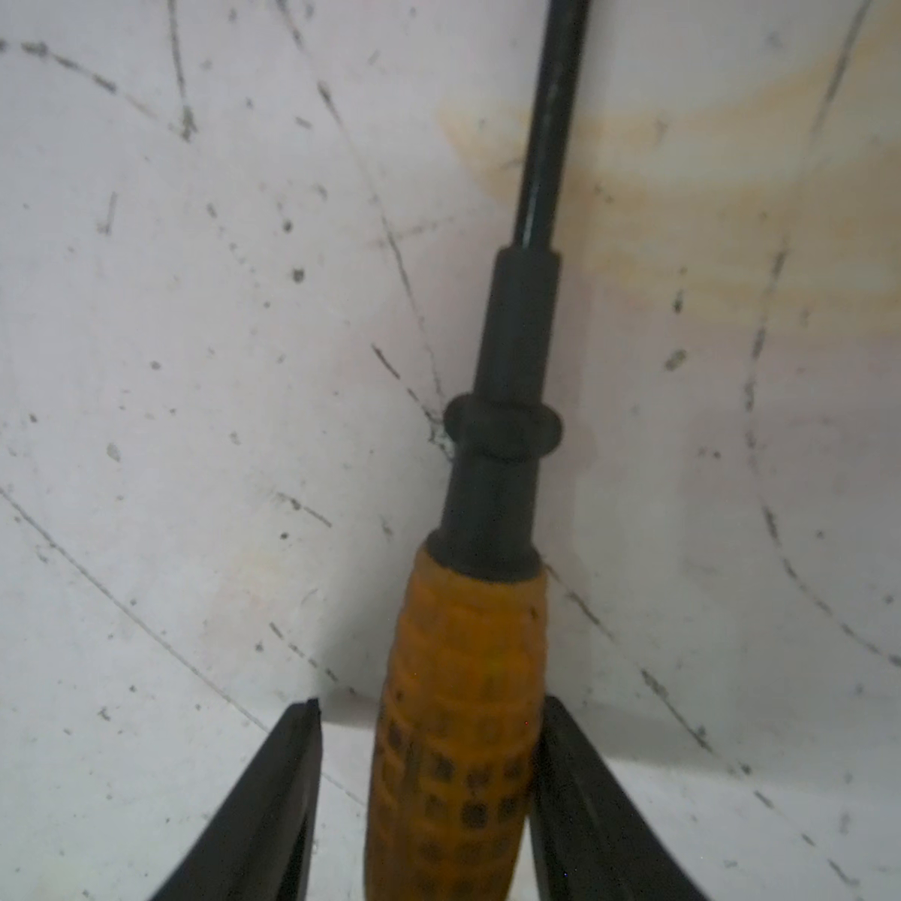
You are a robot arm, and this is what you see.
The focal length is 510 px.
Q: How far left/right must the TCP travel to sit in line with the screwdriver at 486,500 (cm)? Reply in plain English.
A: 0.9cm right to line up with the screwdriver at 486,500.
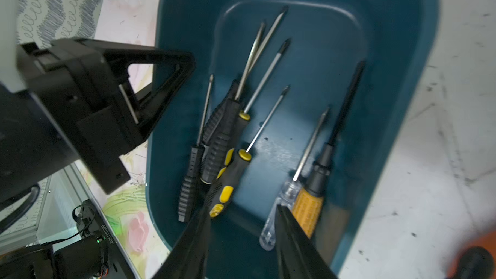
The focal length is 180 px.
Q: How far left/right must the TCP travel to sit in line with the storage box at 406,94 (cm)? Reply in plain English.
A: 7.7cm right to line up with the storage box at 406,94.
